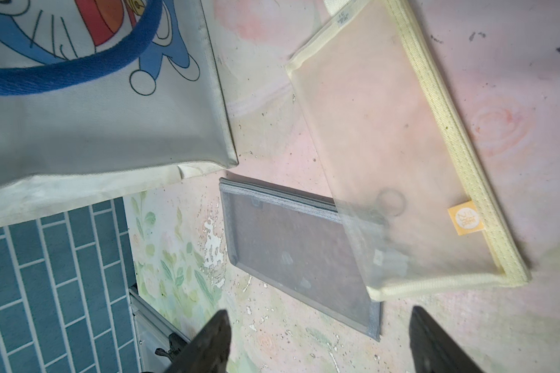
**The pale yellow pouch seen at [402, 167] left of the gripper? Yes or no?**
no

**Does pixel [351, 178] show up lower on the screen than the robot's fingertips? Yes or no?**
no

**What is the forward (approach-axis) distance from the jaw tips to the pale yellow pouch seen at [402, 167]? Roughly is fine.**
13 cm

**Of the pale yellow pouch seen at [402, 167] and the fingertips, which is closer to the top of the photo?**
the pale yellow pouch seen at [402, 167]

